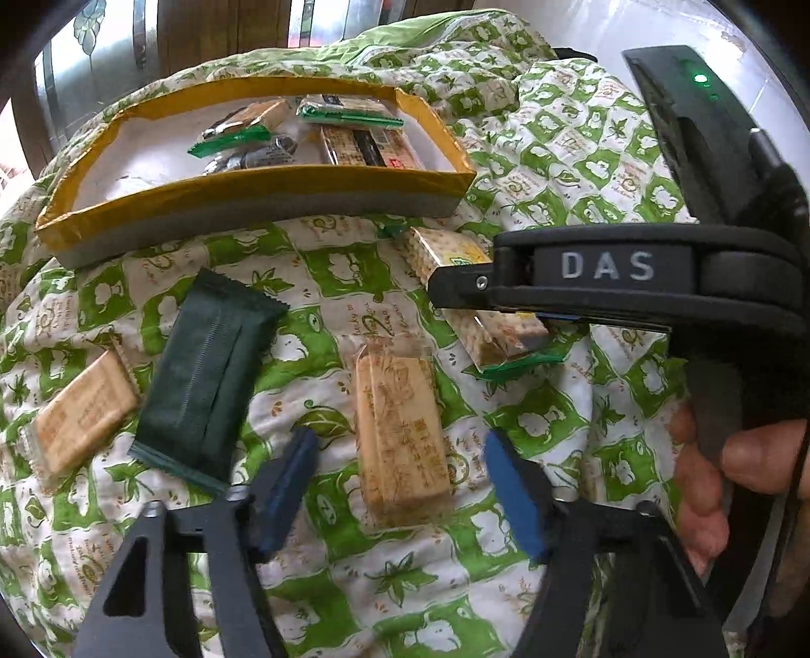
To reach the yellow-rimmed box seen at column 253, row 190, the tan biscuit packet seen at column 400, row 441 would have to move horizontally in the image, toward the left.
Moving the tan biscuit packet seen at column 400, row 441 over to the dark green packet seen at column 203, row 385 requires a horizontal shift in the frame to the left.
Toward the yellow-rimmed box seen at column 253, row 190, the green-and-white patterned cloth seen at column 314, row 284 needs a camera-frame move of 3 cm left, 5 cm up and 2 cm back.
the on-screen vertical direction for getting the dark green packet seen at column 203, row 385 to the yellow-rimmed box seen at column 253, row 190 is up
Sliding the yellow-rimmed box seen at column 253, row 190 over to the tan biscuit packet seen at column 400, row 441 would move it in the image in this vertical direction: down.
